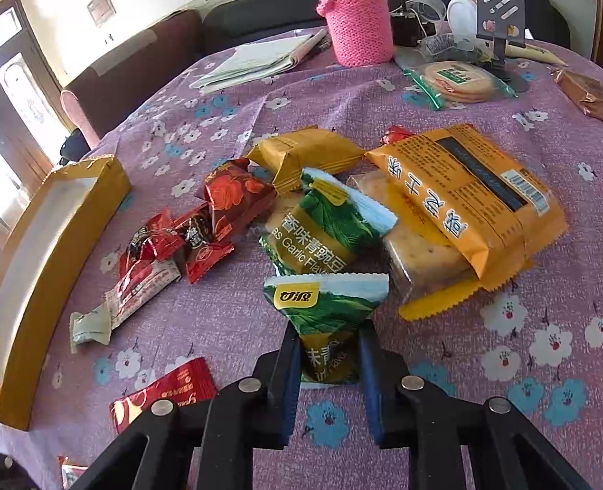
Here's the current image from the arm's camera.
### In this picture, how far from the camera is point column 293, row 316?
10.9 centimetres.

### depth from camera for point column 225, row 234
17.5 centimetres.

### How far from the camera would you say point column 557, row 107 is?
18.4 centimetres.

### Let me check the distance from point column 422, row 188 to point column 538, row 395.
11.5 centimetres.

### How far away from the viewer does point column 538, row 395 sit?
8.7 centimetres.

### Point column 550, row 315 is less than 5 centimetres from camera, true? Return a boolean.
False

